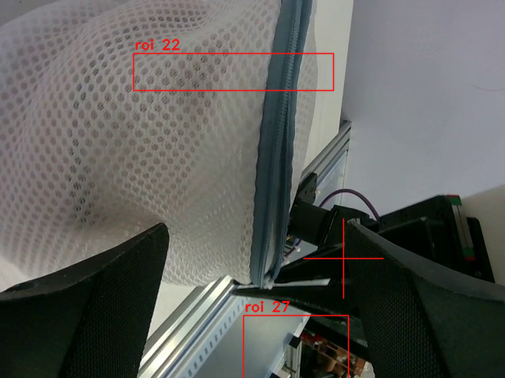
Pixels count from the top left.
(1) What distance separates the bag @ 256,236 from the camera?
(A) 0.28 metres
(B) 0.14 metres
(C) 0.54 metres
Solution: (B)
